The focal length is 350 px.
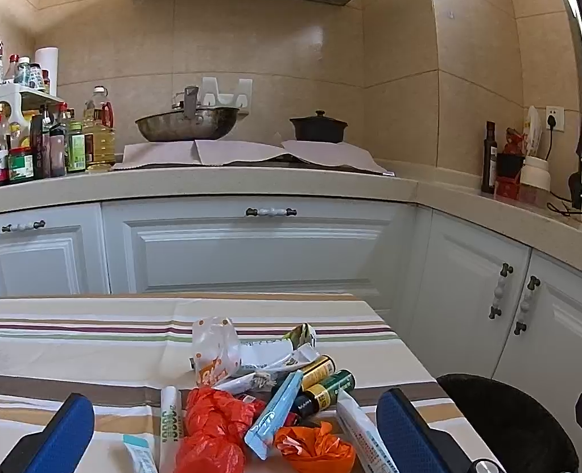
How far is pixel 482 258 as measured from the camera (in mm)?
700

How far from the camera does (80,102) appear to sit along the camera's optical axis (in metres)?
1.095

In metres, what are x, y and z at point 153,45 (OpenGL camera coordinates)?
(-0.480, 0.762, -1.129)

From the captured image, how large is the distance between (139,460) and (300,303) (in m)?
0.351

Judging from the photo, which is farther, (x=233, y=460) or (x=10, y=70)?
(x=10, y=70)

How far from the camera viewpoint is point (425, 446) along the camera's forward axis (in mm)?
75

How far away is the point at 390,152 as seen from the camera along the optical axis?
4.105 ft

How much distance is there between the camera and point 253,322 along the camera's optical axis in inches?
17.54

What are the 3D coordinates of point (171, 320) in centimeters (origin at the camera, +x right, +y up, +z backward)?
(-15.6, -10.9, -42.9)

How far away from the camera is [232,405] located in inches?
8.60

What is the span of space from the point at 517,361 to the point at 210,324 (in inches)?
24.75

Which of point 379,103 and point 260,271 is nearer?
point 260,271

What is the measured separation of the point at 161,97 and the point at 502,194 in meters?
1.255

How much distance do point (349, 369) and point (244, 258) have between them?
1.709ft

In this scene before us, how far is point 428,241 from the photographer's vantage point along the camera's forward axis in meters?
0.896

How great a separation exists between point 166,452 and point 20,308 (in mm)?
391

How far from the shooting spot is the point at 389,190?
0.883m

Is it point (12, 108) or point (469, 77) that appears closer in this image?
point (12, 108)

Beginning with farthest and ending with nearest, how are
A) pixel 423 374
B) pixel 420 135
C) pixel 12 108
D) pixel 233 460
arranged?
pixel 420 135
pixel 12 108
pixel 423 374
pixel 233 460

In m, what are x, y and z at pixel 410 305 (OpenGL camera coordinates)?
(0.350, -0.186, -0.957)

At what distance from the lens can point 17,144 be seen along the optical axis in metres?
0.730

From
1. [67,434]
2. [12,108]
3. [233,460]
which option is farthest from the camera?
[12,108]

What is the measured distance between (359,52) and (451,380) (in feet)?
4.454
